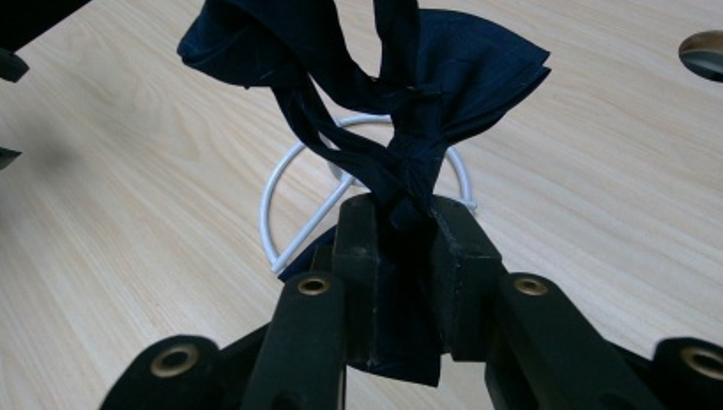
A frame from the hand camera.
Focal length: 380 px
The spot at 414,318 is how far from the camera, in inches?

3.6 inches

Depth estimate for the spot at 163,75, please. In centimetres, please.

34.4 centimetres

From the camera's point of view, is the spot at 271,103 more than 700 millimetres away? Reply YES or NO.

NO

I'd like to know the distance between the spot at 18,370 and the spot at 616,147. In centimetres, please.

39.4 centimetres

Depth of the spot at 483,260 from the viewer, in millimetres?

74 millimetres

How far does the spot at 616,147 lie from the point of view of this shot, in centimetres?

23.6 centimetres

